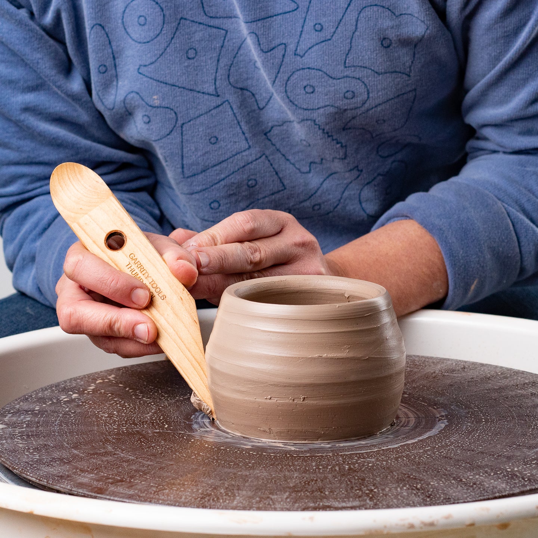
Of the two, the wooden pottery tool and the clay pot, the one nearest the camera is the clay pot.
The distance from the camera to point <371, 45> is 81.7 cm.
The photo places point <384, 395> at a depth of 52.6 cm.
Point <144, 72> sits 85.2 cm from the camera.
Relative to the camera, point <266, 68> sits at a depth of 84.2 cm.
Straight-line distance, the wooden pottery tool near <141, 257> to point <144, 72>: 31.2 cm.
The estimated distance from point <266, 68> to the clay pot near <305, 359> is 40.9 cm.
